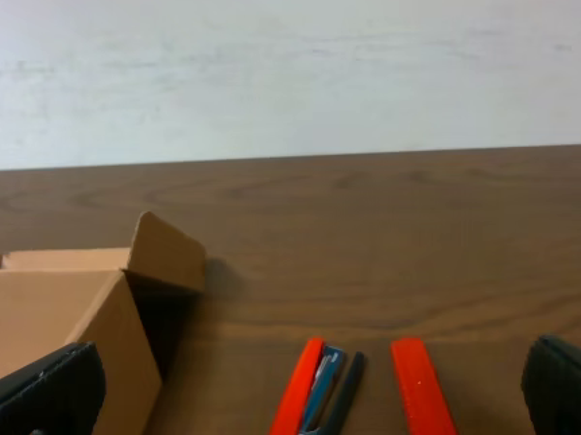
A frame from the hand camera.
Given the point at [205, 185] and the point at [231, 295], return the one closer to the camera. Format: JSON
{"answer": "point at [231, 295]"}
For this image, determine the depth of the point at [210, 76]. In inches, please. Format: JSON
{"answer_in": 22.2}
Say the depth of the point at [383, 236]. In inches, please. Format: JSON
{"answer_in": 17.1}
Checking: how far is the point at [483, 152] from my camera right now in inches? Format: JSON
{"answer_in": 22.9}
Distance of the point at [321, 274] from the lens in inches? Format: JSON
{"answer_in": 15.5}
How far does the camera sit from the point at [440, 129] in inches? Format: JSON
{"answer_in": 23.2}
